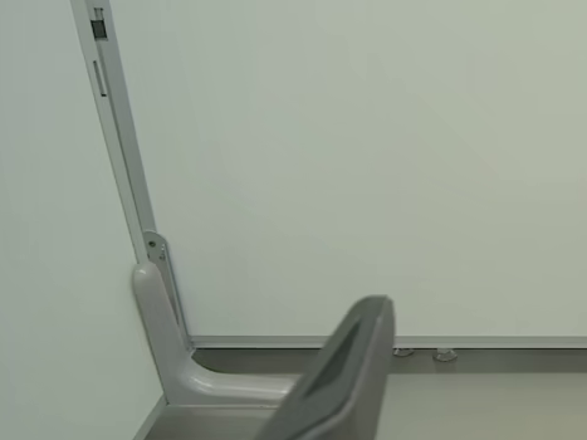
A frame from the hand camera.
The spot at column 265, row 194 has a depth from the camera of 32.4 inches.
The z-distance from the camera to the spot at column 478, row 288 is 31.8 inches.
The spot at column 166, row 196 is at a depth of 33.6 inches.
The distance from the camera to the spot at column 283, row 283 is 34.2 inches.
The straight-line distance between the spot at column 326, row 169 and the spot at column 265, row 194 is 3.3 inches.
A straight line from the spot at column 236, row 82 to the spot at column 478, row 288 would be 15.3 inches long.
